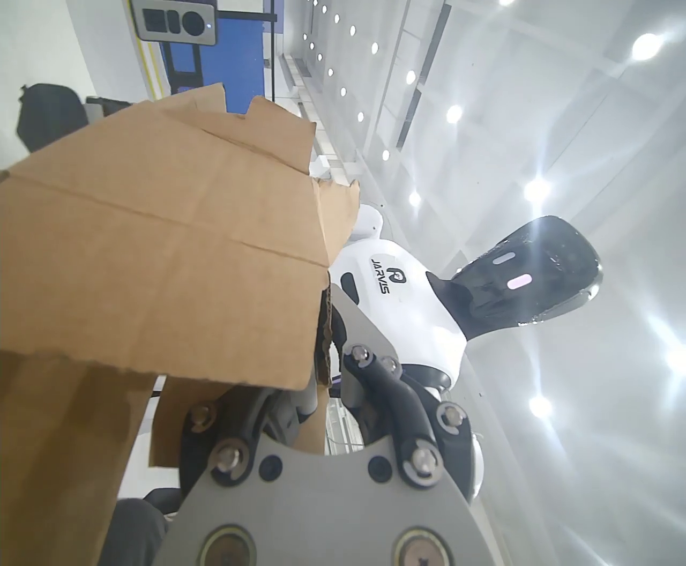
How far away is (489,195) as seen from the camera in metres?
3.944

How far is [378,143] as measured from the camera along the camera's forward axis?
566.4 cm

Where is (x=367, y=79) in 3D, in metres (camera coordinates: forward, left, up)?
(5.391, -0.860, 4.534)

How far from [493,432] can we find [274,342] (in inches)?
207.31

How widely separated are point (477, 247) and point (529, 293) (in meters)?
4.450

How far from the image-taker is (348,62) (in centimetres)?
572.2

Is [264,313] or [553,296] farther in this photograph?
[553,296]

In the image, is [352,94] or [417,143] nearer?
[417,143]

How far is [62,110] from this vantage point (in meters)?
0.148

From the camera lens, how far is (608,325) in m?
2.676

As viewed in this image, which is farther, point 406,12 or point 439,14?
point 406,12

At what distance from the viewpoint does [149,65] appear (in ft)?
6.972

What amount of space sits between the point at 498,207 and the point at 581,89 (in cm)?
165.8

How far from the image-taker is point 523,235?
1.440ft

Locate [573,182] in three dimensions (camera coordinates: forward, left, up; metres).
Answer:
(2.982, -3.052, 1.313)

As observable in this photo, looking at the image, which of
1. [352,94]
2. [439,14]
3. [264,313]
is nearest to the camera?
[264,313]

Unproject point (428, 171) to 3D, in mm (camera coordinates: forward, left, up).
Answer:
(4865, -1936, 2236)

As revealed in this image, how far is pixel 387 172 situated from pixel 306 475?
6.280 meters

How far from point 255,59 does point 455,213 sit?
12.403 feet

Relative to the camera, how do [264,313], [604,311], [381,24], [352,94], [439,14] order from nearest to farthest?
1. [264,313]
2. [604,311]
3. [439,14]
4. [381,24]
5. [352,94]

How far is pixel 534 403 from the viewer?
345.7 centimetres

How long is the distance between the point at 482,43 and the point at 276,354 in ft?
18.200

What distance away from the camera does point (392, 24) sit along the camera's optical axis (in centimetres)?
442.5
